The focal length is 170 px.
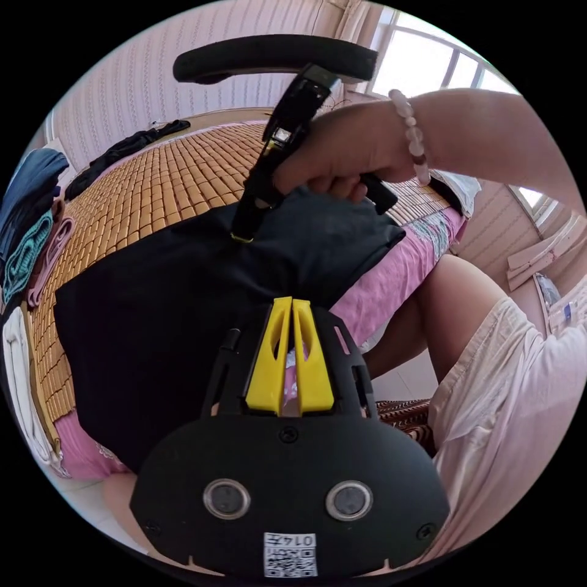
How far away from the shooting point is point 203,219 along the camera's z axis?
0.208 m

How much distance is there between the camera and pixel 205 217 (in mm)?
210

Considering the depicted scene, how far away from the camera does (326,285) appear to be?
198 mm

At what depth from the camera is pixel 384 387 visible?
2.214ft

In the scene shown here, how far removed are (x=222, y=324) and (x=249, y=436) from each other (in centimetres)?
13.1

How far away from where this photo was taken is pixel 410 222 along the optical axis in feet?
1.039

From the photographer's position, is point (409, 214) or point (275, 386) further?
point (409, 214)

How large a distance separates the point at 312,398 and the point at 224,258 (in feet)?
0.577

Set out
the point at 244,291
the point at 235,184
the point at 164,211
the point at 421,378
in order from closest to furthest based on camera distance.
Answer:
the point at 244,291 < the point at 164,211 < the point at 235,184 < the point at 421,378

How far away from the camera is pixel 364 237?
24.3 centimetres

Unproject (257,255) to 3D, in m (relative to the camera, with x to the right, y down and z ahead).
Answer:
(-0.045, -0.051, 0.197)

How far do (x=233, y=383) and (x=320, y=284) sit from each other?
0.504ft

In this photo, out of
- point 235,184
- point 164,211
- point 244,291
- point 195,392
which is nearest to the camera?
point 195,392

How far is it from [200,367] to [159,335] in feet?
0.183

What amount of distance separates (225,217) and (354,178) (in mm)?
177

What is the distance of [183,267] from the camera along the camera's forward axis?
0.572ft

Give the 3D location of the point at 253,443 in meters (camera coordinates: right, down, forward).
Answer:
(-0.013, 0.046, 0.042)

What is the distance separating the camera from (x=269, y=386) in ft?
0.219

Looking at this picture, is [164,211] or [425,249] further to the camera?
[425,249]

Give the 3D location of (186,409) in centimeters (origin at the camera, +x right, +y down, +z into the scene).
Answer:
(-10.3, 10.5, 12.3)

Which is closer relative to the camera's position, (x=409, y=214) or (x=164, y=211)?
(x=164, y=211)

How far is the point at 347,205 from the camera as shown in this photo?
276mm

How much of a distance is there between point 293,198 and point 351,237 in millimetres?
118
